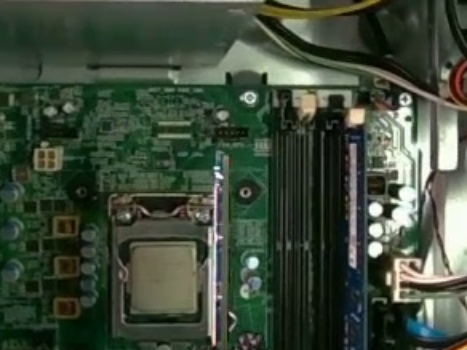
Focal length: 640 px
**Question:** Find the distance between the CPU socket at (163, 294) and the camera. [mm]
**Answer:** roughly 284 mm

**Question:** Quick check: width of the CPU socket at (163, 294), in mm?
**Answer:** roughly 43 mm

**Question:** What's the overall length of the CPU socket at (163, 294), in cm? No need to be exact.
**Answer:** roughly 7 cm

